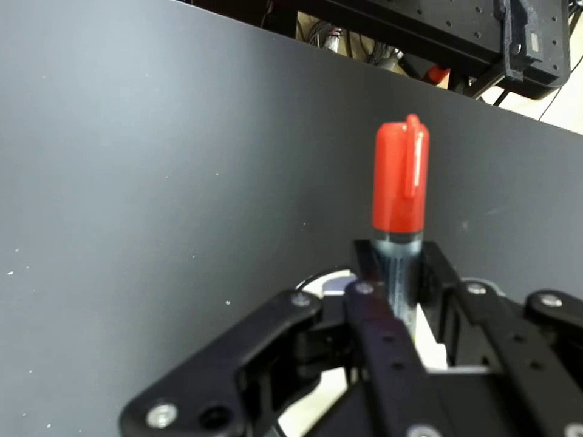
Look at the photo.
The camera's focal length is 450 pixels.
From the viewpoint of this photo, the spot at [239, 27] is 33.9 cm away.
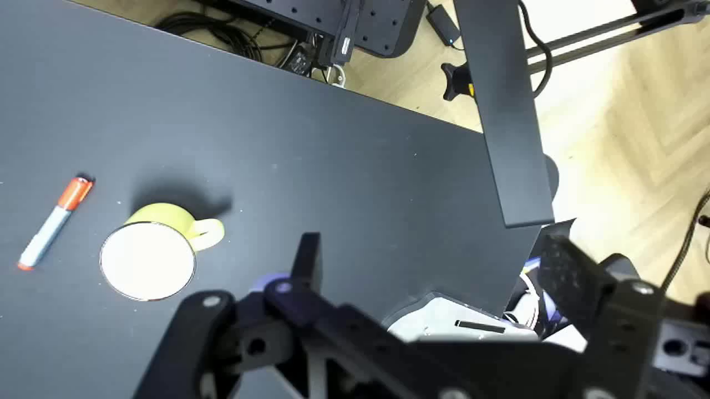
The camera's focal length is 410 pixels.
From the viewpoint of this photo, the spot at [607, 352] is 8.3 cm away.
